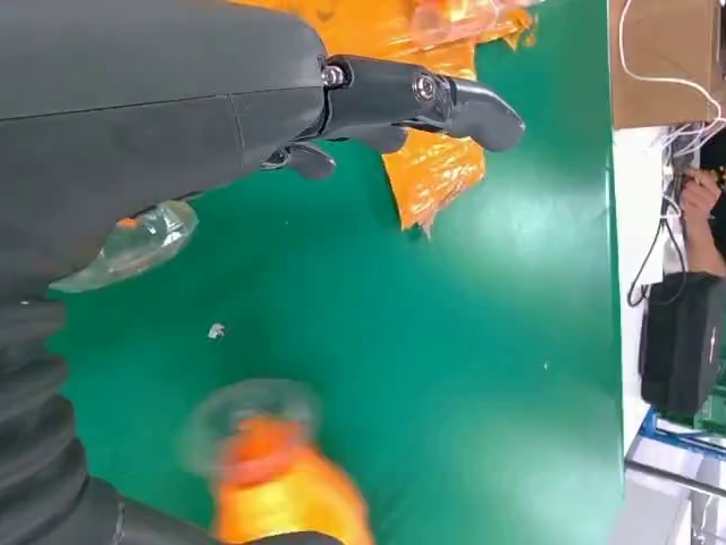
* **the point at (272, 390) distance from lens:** 31.3 centimeters
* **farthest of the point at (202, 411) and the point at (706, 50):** the point at (706, 50)
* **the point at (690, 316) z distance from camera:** 84.4 centimeters
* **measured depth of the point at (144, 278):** 25.6 centimeters
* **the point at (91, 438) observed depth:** 24.4 centimeters
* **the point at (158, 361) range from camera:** 26.4 centimeters
